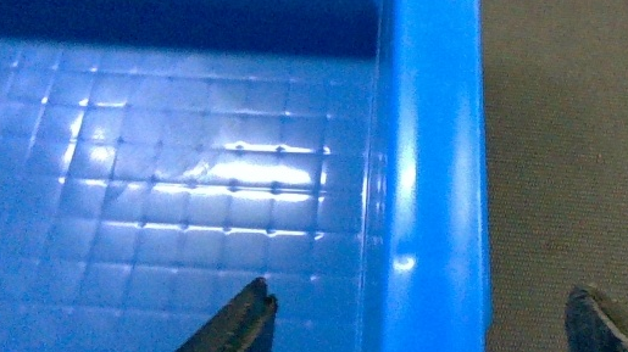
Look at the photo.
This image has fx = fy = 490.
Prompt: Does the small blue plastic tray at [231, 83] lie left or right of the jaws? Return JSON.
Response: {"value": "left"}

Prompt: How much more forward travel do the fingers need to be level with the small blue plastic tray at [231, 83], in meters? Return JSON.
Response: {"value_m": 0.178}

